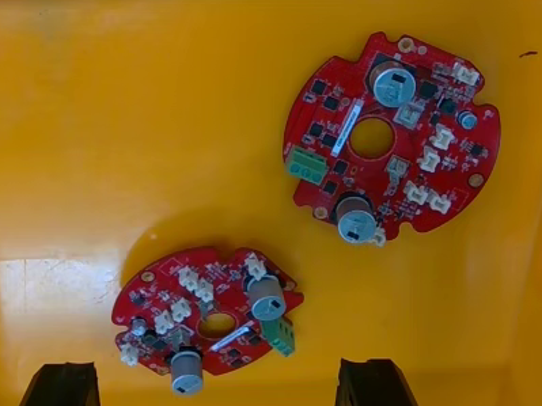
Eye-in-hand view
<question>How far should the jaws open to grab the gripped red circuit board at [442, 150]?</question>
<answer>The estimated width of the gripped red circuit board at [442, 150] is 9 centimetres.</answer>
